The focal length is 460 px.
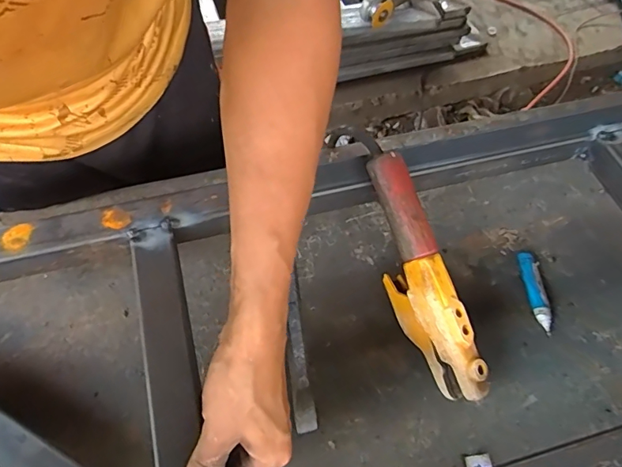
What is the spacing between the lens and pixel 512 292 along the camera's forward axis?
530mm

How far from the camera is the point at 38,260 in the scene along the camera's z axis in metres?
0.417

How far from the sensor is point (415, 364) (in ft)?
1.570

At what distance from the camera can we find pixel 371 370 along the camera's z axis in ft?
1.556

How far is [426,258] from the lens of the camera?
44.1 centimetres

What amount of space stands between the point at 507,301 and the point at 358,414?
21.3 cm

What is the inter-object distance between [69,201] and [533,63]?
1653 millimetres

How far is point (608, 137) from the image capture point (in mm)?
537

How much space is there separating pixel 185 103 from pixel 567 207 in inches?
19.65

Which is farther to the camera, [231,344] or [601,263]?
[601,263]

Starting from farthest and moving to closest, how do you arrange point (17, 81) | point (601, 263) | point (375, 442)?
point (601, 263) → point (375, 442) → point (17, 81)

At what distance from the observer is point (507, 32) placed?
5.801 feet

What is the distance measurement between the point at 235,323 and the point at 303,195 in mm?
98

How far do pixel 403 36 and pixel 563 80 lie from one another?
28.62 inches

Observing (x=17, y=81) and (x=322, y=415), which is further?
(x=322, y=415)

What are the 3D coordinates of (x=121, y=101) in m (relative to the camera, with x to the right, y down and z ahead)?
(-0.196, -0.136, 0.464)

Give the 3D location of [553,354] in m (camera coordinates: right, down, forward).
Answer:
(0.255, 0.127, 0.498)

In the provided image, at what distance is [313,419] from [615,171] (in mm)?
419

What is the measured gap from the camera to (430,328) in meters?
0.451

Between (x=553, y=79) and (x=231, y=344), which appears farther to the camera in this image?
(x=553, y=79)

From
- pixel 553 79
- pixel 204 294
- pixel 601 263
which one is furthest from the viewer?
pixel 553 79

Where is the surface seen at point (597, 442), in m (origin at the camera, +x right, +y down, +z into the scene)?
(0.219, 0.160, 0.364)

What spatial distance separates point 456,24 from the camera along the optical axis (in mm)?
1470
